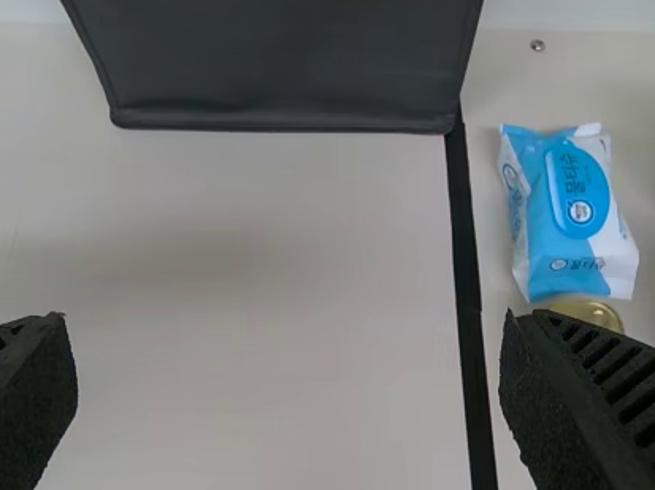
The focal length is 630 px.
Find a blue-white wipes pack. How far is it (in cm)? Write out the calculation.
Pixel: (573, 241)
Endpoints: (509, 220), (616, 205)
Span in the image = √((616 − 509)² + (220 − 205)²) = 108 px
Physical span ≈ 7.7 cm
Distance from the camera = focal length × physical span / span in the image = 630 × 7.7 / 108 = 44.9 cm
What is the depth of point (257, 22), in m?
0.443
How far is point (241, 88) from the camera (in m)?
0.506
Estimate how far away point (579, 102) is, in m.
0.563
